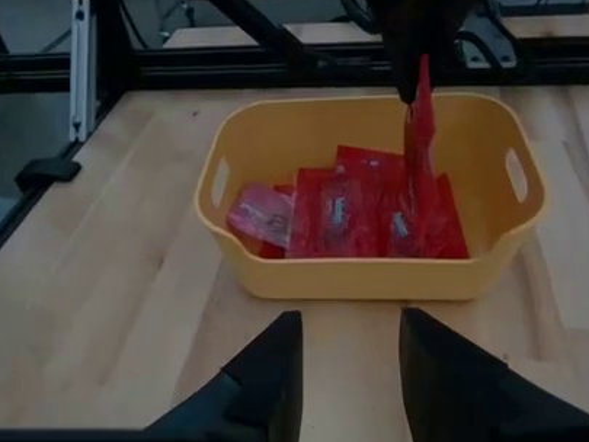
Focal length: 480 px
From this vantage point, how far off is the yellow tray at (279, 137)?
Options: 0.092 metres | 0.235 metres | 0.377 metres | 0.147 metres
0.377 metres
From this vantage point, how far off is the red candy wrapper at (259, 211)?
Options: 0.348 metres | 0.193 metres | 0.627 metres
0.348 metres
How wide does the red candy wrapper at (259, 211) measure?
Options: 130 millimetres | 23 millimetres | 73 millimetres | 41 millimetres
41 millimetres
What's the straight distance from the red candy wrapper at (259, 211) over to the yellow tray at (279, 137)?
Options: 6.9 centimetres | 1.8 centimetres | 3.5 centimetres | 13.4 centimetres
6.9 centimetres
